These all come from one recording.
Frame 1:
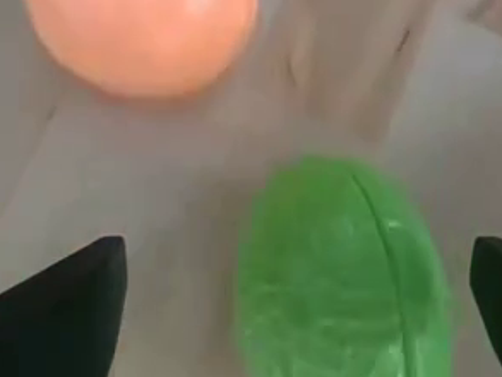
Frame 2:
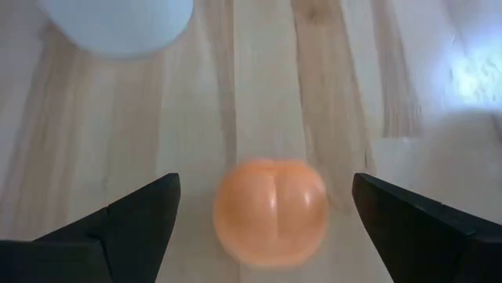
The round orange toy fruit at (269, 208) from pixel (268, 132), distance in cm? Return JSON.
{"value_cm": 6.4}
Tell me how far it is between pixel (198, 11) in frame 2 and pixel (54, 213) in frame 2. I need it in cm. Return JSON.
{"value_cm": 15.4}
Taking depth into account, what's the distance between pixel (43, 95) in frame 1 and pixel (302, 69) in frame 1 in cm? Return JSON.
{"value_cm": 7.3}
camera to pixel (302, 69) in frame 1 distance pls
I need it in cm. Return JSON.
{"value_cm": 16.1}
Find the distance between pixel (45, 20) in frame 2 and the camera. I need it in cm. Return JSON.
{"value_cm": 16.6}
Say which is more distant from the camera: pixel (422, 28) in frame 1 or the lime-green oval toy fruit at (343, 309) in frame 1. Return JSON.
{"value": "pixel (422, 28) in frame 1"}
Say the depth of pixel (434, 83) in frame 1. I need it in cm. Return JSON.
{"value_cm": 16.4}
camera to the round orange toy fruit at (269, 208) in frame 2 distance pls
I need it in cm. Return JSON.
{"value_cm": 10.4}
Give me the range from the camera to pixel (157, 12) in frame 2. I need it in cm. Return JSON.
{"value_cm": 14.7}
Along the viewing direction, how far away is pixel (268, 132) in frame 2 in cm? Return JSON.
{"value_cm": 15.9}
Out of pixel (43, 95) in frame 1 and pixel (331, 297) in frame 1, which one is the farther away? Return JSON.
{"value": "pixel (43, 95) in frame 1"}
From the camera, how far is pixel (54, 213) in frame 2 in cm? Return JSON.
{"value_cm": 13.1}
